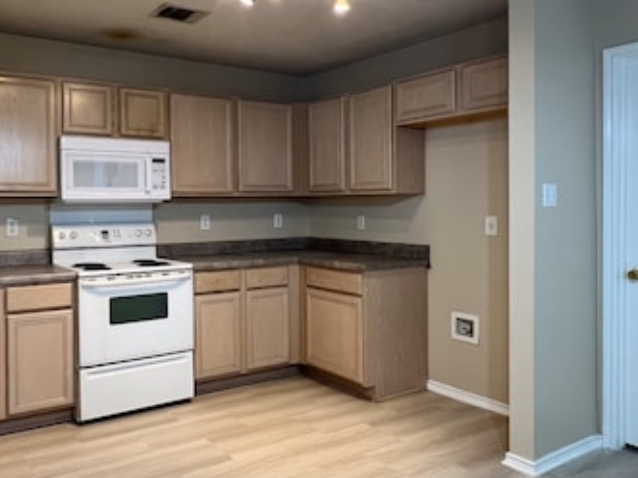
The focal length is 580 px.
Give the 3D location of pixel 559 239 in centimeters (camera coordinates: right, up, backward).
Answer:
(115, 0, -307)

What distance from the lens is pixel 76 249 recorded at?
3666 millimetres

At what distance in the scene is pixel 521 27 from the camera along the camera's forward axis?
2.91 meters

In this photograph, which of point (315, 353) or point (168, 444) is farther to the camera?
point (315, 353)

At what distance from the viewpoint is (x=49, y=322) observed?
10.3ft

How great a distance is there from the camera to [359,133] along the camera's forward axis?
4.17 metres

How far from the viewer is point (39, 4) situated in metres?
2.91

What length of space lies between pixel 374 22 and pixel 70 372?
2.81 meters

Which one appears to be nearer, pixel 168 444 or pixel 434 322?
pixel 168 444

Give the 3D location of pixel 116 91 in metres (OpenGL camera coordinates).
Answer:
(-1.34, 0.97, -3.60)

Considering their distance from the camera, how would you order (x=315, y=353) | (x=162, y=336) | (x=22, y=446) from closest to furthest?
1. (x=22, y=446)
2. (x=162, y=336)
3. (x=315, y=353)

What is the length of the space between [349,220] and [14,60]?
108 inches

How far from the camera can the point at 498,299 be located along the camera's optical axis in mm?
3773

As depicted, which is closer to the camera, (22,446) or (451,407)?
(22,446)

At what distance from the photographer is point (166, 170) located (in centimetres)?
382

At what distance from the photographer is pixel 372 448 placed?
10.4 feet

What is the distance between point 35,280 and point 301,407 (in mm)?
1816

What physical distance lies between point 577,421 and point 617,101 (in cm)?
163

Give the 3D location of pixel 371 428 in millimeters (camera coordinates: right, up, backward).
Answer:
(268, -1079, -3439)

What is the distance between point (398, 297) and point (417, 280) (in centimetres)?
21

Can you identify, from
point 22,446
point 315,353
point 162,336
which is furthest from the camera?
point 315,353

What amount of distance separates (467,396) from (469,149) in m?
1.59

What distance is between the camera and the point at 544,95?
9.64ft
